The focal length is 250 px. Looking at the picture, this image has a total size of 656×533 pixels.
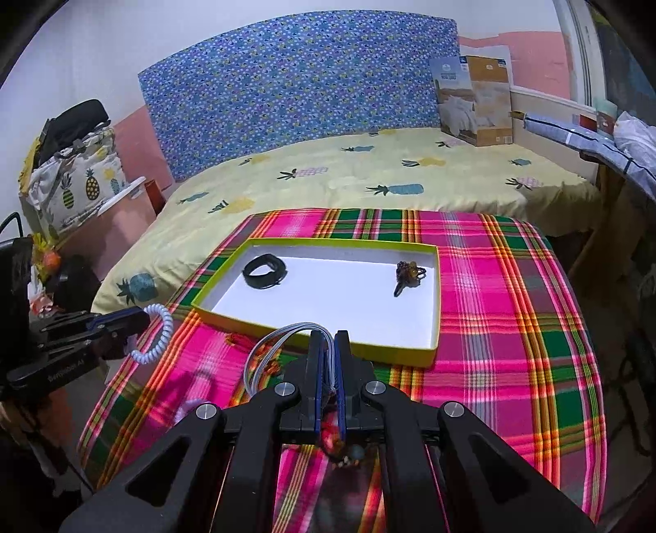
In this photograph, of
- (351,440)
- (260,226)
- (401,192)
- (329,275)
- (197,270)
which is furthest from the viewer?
(401,192)

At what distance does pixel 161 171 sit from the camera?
4.062ft

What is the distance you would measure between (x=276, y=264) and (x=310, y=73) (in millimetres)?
1305

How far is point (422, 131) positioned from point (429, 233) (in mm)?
1262

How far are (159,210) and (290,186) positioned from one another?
919mm

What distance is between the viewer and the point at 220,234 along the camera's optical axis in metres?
0.641

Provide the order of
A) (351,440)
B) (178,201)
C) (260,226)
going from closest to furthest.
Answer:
(351,440), (260,226), (178,201)

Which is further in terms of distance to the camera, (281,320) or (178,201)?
(178,201)

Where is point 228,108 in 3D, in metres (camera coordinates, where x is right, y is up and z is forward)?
(-0.551, 0.940, 1.122)

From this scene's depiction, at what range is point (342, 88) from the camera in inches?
44.73

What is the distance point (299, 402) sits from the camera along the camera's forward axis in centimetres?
7.3

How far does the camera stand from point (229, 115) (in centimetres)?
114.8

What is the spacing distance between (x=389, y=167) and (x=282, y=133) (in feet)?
2.484

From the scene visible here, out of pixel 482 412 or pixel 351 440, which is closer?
pixel 351 440

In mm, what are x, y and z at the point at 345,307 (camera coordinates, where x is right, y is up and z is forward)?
(21, -36, 283)

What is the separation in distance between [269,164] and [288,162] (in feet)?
0.305

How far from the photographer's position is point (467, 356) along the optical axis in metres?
0.206

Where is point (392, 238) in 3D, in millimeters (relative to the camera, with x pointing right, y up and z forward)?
(100, 55, 370)

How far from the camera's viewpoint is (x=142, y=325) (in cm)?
17.1

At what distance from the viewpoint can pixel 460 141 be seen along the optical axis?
1.112 meters

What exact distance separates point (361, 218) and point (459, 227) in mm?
170

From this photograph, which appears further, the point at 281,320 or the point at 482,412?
the point at 281,320

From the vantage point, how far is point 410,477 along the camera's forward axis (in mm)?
40
